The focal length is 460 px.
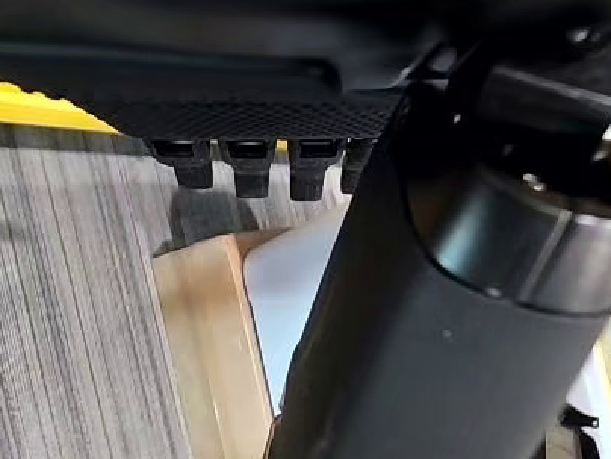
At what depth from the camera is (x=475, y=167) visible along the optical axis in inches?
1.99

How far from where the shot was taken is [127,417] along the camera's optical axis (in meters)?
0.625

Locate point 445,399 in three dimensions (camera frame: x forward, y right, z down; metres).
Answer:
(0.058, 0.017, 0.021)

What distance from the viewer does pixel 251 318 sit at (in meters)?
0.601

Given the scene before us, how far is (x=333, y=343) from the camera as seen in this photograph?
0.062 meters

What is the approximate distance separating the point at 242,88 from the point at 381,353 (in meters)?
0.039

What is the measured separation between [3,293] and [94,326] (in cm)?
12.0

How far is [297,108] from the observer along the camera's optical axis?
0.287ft

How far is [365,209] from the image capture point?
61 millimetres

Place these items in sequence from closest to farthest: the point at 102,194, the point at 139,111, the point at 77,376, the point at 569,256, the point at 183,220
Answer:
the point at 569,256
the point at 139,111
the point at 77,376
the point at 102,194
the point at 183,220

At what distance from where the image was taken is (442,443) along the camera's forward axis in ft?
0.202

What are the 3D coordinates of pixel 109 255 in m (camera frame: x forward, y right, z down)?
(0.649, -0.283, 0.037)

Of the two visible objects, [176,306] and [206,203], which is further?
[206,203]

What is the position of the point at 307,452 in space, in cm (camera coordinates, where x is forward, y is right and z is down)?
(6.6, 0.0, 3.2)

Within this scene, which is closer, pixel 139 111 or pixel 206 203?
pixel 139 111

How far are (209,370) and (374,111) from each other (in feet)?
2.035

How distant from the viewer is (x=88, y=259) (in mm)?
626

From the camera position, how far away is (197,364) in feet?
2.183

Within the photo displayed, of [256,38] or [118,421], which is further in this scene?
[118,421]

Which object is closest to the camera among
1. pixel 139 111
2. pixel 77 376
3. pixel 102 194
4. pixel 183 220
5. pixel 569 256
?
pixel 569 256

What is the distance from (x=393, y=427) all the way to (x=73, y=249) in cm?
64.3

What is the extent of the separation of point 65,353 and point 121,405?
0.108 meters

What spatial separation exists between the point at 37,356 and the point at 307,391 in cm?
60.8
